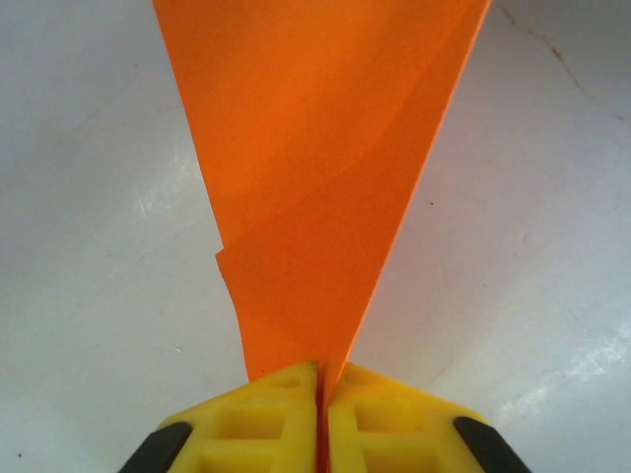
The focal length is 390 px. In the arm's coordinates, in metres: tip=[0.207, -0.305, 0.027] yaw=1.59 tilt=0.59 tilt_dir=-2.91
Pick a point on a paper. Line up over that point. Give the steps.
Paper: at (315, 176)
Where the gripper would land: (329, 368)
Error right in the image ≈ -0.002 m
Error up in the image ≈ 0.053 m
Image right, in the arm's axes = (cos(yaw), sin(yaw)) = (cos(1.59), sin(1.59)) = (-0.019, 1.000)
Image up, in the arm's axes = (-sin(yaw), cos(yaw)) = (-1.000, -0.019)
Move = error right × image right + error up × image up = -0.002 × (-0.019, 1.000) + 0.053 × (-1.000, -0.019) = (-0.053, -0.003) m
Target = tip + move = (0.207, -0.305) + (-0.053, -0.003) = (0.154, -0.308) m
Length of the move = √((-0.053)² + (-0.003)²) = 0.053 m
Lined up before the move (within 0.02 m)? 0.053 ≥ 0.02, so no
